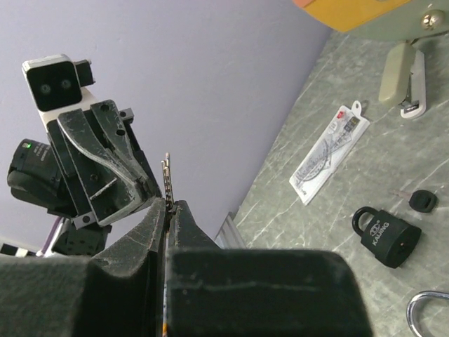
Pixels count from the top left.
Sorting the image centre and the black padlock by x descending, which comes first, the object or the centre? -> the object
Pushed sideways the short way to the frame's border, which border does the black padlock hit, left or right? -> right
